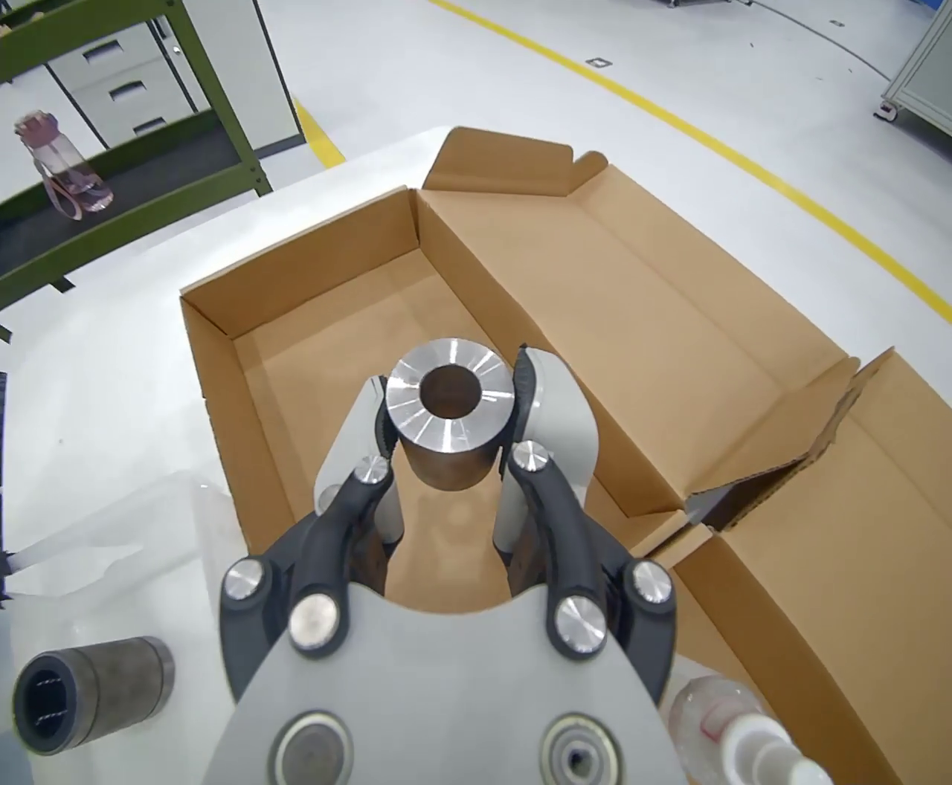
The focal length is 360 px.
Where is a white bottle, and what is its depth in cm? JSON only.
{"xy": [725, 740], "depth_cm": 10.2}
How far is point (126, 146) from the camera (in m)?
0.81
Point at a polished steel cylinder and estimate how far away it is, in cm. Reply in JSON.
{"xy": [434, 380], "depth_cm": 11.6}
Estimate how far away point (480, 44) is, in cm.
204.3
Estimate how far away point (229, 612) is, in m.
0.06
